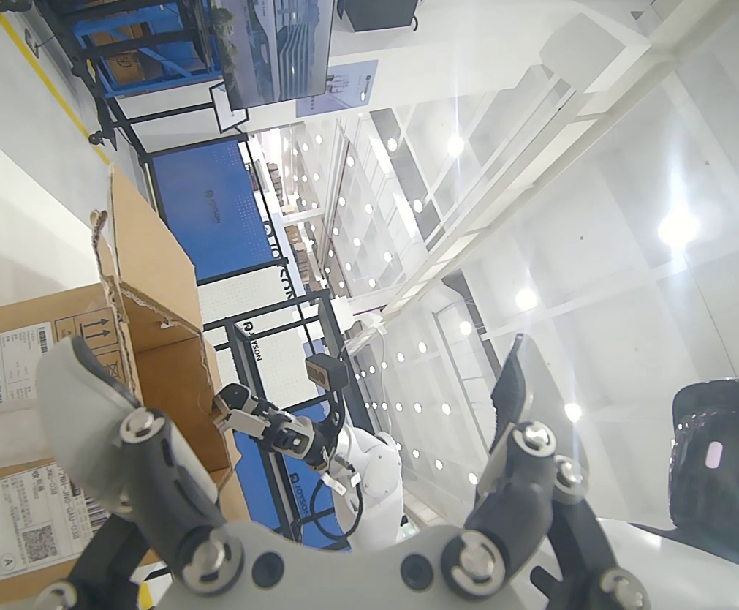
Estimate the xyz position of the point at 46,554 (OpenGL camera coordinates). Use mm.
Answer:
(-247, -191, -224)

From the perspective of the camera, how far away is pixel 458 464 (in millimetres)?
6256

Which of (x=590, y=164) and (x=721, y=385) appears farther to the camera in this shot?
(x=590, y=164)

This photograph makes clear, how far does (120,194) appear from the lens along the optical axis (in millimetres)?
324

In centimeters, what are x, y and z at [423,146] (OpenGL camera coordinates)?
(81.7, 239.9, -546.3)

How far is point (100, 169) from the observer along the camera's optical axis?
2447mm

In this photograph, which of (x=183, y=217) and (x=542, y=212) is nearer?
(x=183, y=217)

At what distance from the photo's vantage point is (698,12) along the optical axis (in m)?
4.026

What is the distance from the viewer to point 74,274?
19.98 inches

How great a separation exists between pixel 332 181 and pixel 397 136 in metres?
1.216

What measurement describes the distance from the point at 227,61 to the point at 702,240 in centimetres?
559.2

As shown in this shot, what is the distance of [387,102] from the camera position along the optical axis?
4088mm

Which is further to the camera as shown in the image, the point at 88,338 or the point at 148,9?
the point at 148,9

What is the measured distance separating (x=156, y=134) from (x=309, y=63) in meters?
1.841

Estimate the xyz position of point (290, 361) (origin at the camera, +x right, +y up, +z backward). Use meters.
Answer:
(-0.746, -0.535, -3.255)

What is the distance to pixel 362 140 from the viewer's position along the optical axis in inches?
219.55

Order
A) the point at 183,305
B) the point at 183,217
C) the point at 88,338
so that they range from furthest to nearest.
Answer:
the point at 183,217 > the point at 183,305 > the point at 88,338

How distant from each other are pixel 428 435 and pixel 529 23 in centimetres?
612.6

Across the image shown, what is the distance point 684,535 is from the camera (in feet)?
1.422

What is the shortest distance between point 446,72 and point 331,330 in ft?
13.266

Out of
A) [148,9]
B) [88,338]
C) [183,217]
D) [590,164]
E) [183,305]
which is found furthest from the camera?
[590,164]

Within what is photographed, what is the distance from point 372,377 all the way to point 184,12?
227.69 inches

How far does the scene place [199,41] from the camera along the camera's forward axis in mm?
2336
